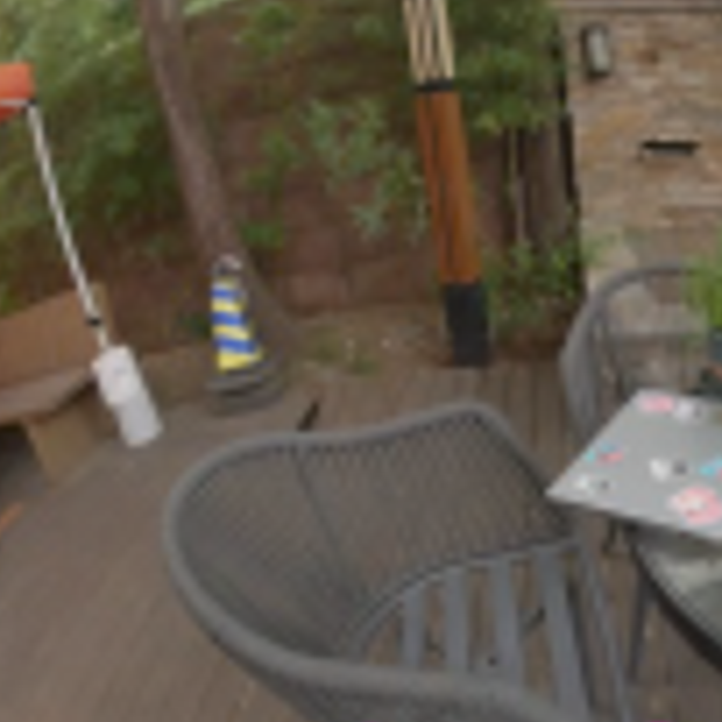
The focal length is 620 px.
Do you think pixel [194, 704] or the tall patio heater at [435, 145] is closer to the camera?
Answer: Pixel [194, 704].
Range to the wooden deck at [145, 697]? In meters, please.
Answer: 1.42 meters.
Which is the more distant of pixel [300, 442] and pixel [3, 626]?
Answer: Pixel [3, 626].
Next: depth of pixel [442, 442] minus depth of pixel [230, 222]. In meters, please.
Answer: -2.24 meters.
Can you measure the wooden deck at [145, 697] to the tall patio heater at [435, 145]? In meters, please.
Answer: 2.42 meters.
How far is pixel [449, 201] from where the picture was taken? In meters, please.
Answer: 2.77 meters.
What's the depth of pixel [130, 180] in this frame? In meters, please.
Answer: 3.26 meters.
